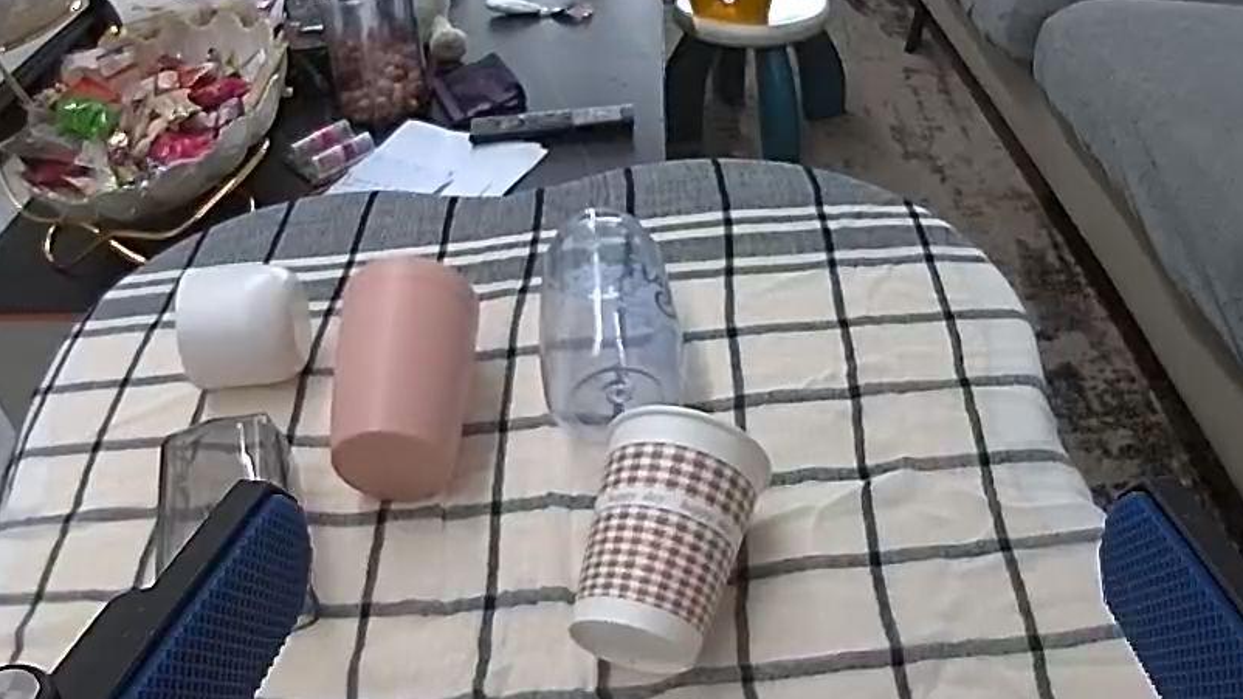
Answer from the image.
Would shifting the pink cup near x=394, y=397 to the left, in the camera's view, reduce its clearance from the checked paper cup near x=687, y=475? Answer: No
If x increases rightward in the image, is the image x of the checked paper cup near x=687, y=475 minus the image x of the pink cup near x=394, y=397 negative or positive? Answer: Positive
If this image were a map with north pointing up, which of the checked paper cup near x=687, y=475 or the plain white cup near x=239, y=313 would lie further north? Answer: The plain white cup
After turning this image 90 degrees to the left, is the plain white cup near x=239, y=313 in the bottom or top half? Answer: Bottom
